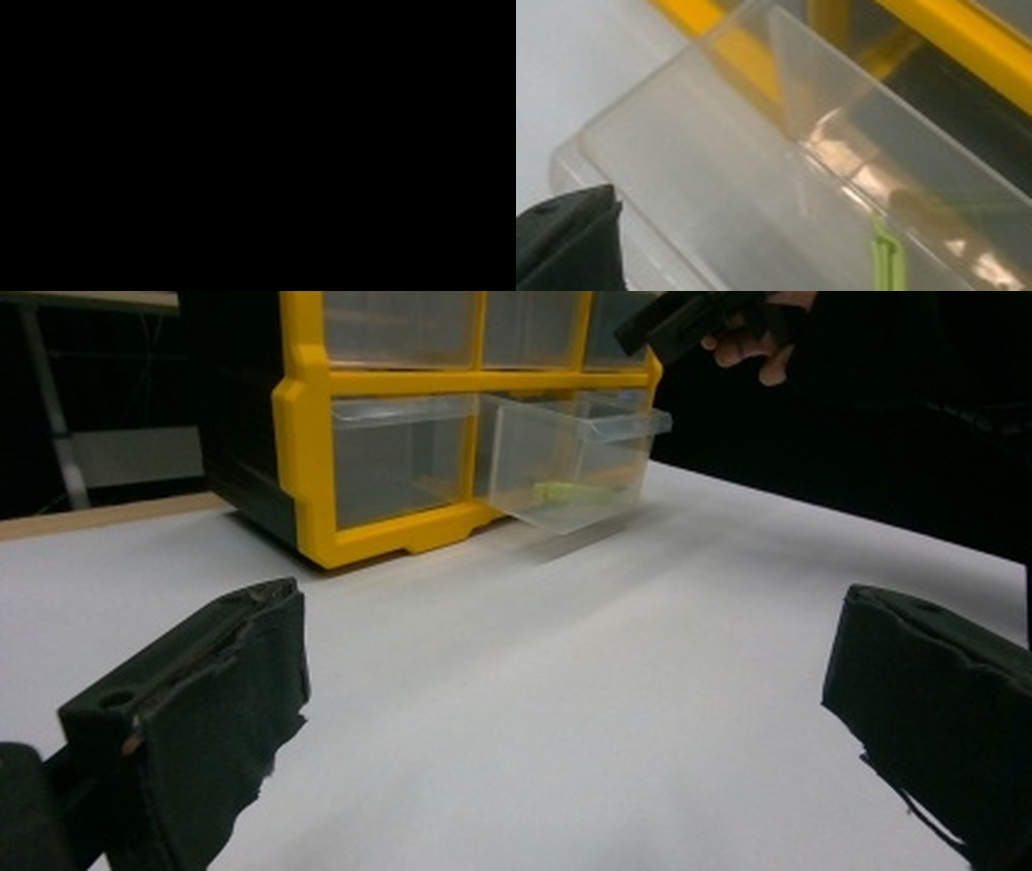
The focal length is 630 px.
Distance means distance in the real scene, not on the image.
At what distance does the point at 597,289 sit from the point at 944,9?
0.361ft

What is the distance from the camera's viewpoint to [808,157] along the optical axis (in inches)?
10.72

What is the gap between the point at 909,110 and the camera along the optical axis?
0.163 meters

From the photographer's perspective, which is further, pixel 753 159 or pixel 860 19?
pixel 753 159

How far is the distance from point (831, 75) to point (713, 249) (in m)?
0.103

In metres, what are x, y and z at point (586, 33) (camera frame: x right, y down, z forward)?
(-0.091, -0.055, 0.322)

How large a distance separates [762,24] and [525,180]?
0.484 feet

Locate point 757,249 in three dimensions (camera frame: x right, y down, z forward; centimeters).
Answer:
(-0.6, 4.2, 25.4)

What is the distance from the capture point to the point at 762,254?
25.2 centimetres

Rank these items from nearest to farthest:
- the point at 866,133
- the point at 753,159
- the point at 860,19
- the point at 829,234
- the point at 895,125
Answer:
the point at 895,125, the point at 866,133, the point at 860,19, the point at 829,234, the point at 753,159

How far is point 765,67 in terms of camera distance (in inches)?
8.24

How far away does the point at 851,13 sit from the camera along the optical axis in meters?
0.224

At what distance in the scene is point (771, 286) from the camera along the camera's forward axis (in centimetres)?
24.5

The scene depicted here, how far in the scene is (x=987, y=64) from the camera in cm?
15.0

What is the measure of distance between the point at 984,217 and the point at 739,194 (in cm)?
12.0

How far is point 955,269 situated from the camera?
23.2 centimetres

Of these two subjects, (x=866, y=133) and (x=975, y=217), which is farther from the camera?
(x=866, y=133)

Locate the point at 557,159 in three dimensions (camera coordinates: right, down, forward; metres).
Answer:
(-0.053, 0.004, 0.159)

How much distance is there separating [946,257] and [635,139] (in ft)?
0.415

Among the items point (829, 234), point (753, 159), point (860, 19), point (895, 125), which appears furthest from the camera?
point (753, 159)

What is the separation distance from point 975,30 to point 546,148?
0.206m

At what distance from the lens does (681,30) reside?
0.995 ft

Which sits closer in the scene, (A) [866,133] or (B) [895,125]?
(B) [895,125]
